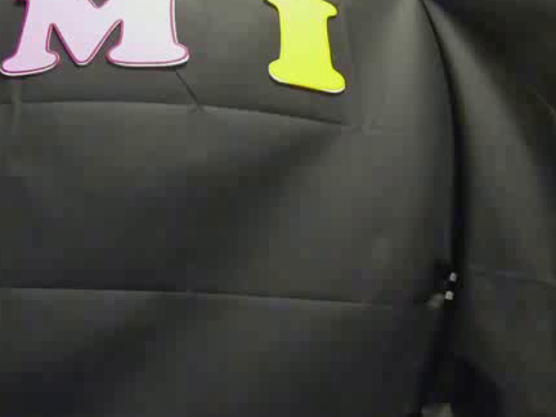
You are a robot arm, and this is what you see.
The 3D distance between the surface at <367, 117> and the surface at <116, 43> comes to 20.7 in.
Relative to the camera, the surface at <116, 43> sits at a depth of 29.3 in.
In this image, the depth of the surface at <361, 319> is roughly 31.9 in.
